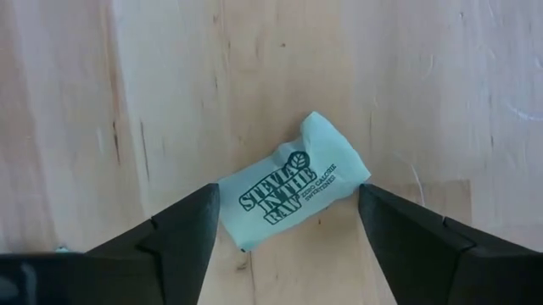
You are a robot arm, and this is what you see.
**Question:** fingertips to the pale green packet under 0.2 inches?
**Answer:** nope

